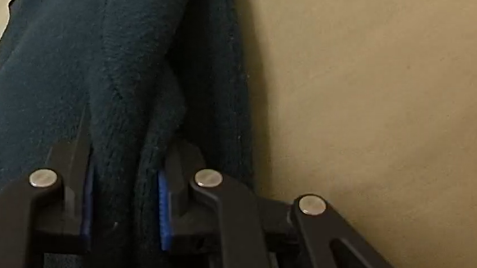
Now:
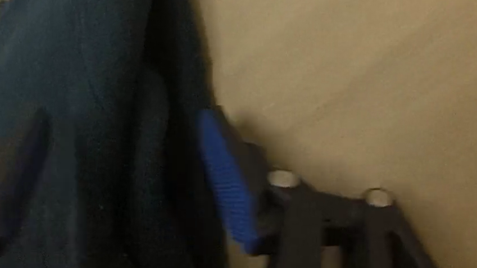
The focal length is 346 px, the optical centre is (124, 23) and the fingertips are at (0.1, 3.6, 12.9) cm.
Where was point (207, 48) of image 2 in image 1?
[257, 65]
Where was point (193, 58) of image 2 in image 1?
[235, 71]
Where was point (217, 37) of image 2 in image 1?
[268, 53]
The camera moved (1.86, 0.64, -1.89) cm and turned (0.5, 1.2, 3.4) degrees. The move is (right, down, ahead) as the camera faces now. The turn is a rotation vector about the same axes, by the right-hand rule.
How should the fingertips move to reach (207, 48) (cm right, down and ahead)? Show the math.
In image 1: (257, 65)
Lens distortion: too large to triangulate
Depth ≈ 16.2 cm
Right of the camera = (x − centre x) × depth / focal length = (207 − 124) × 16.2 / 346 = 3.9 cm
Down from the camera = (y − centre y) × depth / focal length = (48 − 23) × 16.2 / 346 = 1.2 cm
Offset = (right, down, depth) − fingertips = (3.9, 1.2, 16.2) − (0.1, 3.6, 12.9) = (3.8, -2.4, 3.3) cm
Would the fingertips close on that exact spot? no
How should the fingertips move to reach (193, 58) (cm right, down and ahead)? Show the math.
In image 1: (235, 71)
Lens distortion: too large to triangulate
Depth ≈ 15.7 cm
Right of the camera = (x − centre x) × depth / focal length = (193 − 124) × 15.7 / 346 = 3.1 cm
Down from the camera = (y − centre y) × depth / focal length = (58 − 23) × 15.7 / 346 = 1.6 cm
Offset = (right, down, depth) − fingertips = (3.1, 1.6, 15.7) − (0.1, 3.6, 12.9) = (3.0, -2.0, 2.8) cm
Would the fingertips close on that exact spot? no
